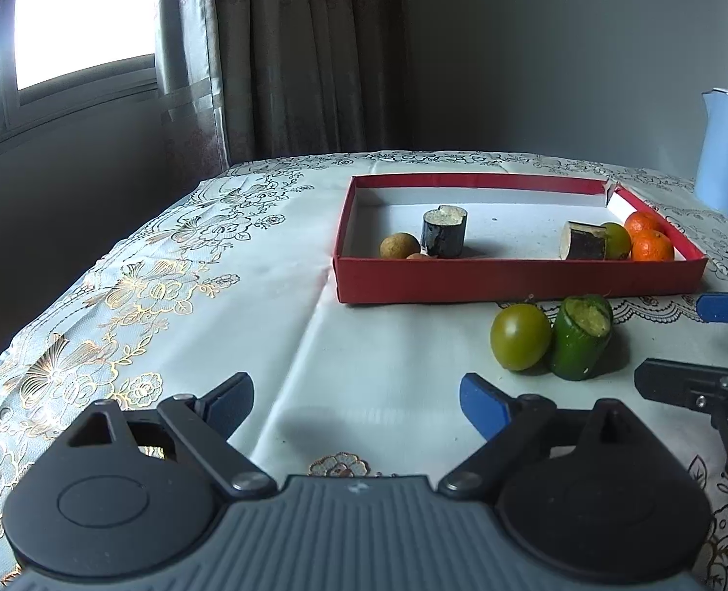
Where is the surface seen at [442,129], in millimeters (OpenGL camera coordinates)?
(294, 612, -1226)

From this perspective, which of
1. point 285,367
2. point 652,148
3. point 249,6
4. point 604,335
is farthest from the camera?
point 652,148

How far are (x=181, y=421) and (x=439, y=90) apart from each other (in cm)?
136.7

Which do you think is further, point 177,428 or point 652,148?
point 652,148

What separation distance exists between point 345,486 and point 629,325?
231mm

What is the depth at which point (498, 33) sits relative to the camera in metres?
0.946

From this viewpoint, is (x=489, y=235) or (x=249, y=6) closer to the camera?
(x=489, y=235)

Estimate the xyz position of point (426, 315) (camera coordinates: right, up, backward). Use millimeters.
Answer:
(39, -13, -225)

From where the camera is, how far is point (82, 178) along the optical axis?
0.551m

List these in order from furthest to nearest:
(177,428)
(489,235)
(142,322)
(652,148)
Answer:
(652,148), (489,235), (142,322), (177,428)

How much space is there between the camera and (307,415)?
0.165 m

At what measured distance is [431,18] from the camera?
1020mm

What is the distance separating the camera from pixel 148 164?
670 millimetres

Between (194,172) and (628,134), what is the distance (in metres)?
1.295

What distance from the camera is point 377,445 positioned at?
148mm

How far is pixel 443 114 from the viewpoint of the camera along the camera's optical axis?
1.194 metres

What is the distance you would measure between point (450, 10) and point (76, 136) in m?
1.222

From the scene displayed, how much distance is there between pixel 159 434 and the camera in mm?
85

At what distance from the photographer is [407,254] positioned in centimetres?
25.1

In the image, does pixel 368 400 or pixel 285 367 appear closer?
pixel 368 400

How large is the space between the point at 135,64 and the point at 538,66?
119.1cm

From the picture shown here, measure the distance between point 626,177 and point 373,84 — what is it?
86.6 centimetres

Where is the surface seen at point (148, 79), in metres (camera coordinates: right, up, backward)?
(-0.474, 0.478, -0.592)
